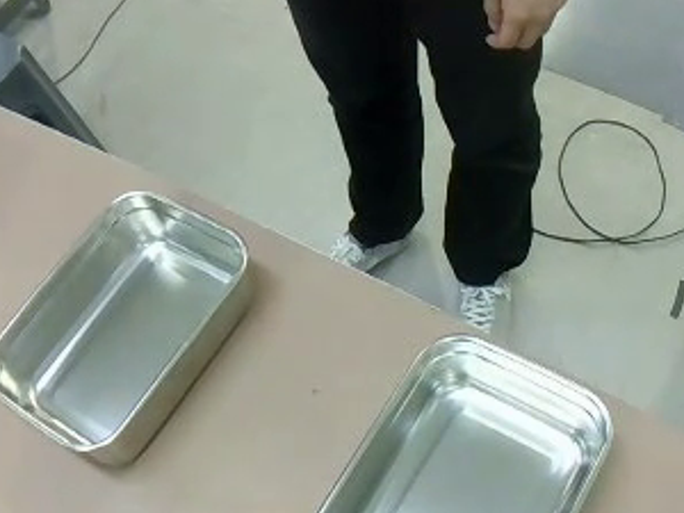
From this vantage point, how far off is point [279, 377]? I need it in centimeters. 55.7 centimeters
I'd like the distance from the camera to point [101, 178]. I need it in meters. 0.677 meters
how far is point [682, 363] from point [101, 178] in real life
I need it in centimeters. 113.9 centimeters
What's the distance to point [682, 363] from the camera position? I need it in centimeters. 141.8 centimeters
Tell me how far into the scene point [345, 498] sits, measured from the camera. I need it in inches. 18.3 inches
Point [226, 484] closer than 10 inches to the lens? no
